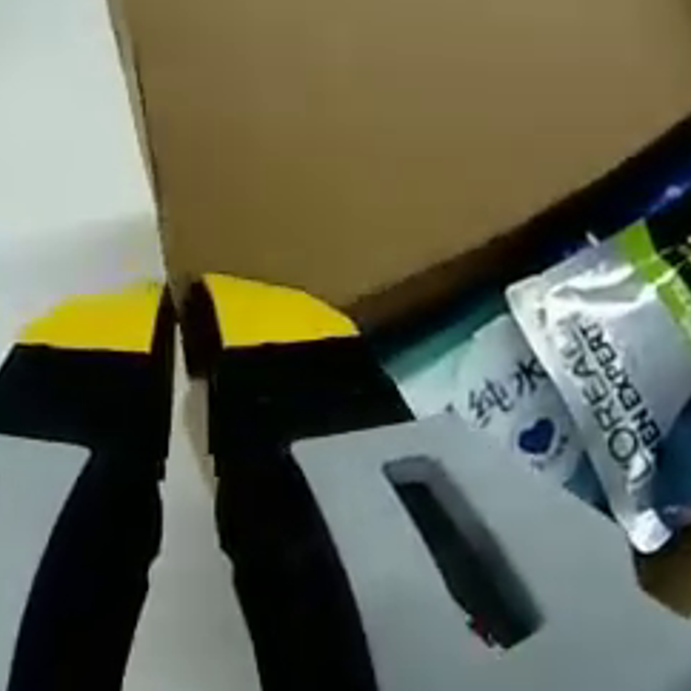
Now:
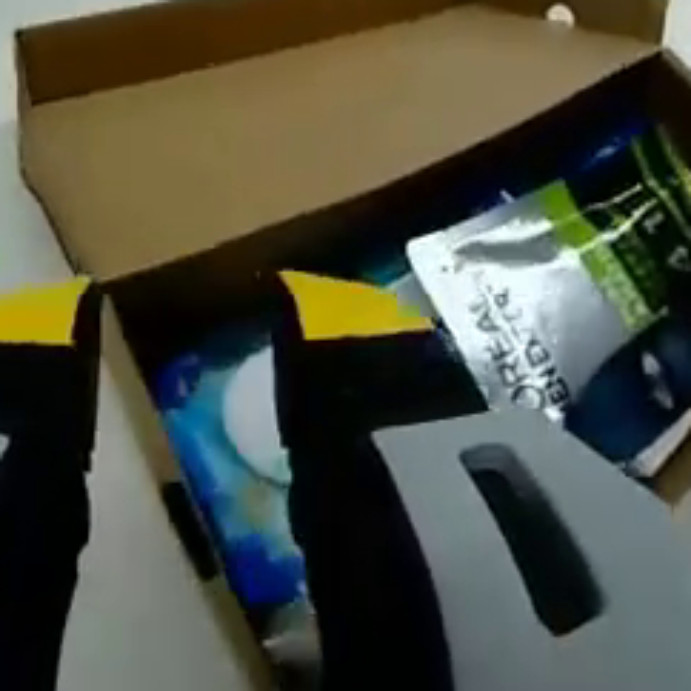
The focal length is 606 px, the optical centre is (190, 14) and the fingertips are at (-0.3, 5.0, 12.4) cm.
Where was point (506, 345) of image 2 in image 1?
[601, 390]
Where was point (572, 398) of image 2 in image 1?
[662, 438]
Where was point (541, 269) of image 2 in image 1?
[627, 311]
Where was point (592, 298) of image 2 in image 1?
[674, 338]
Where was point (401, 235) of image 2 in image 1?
[502, 280]
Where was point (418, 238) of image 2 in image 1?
[516, 282]
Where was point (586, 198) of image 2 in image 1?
[664, 240]
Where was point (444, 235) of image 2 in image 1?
[539, 279]
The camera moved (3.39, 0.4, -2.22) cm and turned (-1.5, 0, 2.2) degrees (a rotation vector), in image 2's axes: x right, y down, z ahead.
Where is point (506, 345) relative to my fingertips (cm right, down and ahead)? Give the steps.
Match in image 1: (601, 390)
Lens distortion: too large to triangulate
Estimated depth ≈ 16.2 cm
Right of the camera ≈ 10.7 cm
Down from the camera ≈ 11.2 cm
Offset = (right, down, depth) - fingertips = (10.7, 11.2, 16.2) - (-0.3, 5.0, 12.4) = (11.0, 6.2, 3.8) cm
Between the fingers? no
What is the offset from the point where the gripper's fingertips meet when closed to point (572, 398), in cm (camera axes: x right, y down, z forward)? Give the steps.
Match in image 1: (662, 438)
Lens distortion: too large to triangulate
Estimated depth ≈ 14.0 cm
Right of the camera ≈ 12.7 cm
Down from the camera ≈ 12.7 cm
Offset = (right, down, depth) - fingertips = (12.7, 12.7, 14.0) - (-0.3, 5.0, 12.4) = (13.0, 7.7, 1.6) cm
Between the fingers? no
